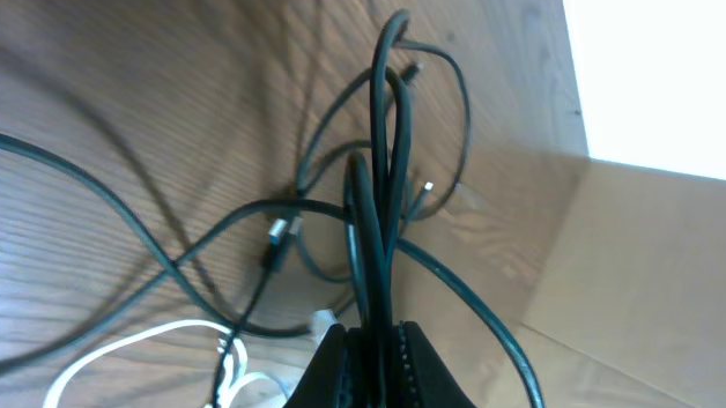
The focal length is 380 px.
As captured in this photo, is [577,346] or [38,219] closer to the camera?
[38,219]

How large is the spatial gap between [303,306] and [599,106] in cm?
66.1

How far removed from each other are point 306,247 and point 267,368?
99mm

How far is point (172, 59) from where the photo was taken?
0.178 meters

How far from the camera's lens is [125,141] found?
0.174 m

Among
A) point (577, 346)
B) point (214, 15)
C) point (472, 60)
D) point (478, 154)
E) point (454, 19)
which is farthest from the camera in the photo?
point (577, 346)

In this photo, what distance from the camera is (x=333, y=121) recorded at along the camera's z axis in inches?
10.39

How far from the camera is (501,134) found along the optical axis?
478 mm

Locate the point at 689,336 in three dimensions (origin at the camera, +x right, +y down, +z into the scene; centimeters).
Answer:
(56.7, 23.1, 63.9)

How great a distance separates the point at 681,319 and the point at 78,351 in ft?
2.812

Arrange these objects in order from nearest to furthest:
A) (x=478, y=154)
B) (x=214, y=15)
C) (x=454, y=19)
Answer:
(x=214, y=15), (x=454, y=19), (x=478, y=154)

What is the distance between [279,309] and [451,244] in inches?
9.92

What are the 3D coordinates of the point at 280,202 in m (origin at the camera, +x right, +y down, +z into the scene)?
(-0.055, -0.001, 0.249)

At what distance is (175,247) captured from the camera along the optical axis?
0.675 ft

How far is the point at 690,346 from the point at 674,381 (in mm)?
68

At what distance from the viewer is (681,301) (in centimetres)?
66.1

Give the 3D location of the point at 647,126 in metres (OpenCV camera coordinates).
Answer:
(0.510, -0.138, 0.661)

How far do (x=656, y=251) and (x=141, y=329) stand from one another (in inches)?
33.31

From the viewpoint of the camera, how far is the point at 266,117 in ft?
0.735

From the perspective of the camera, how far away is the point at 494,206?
528 mm

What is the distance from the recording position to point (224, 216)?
0.731ft

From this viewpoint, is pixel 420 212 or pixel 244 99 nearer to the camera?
pixel 244 99
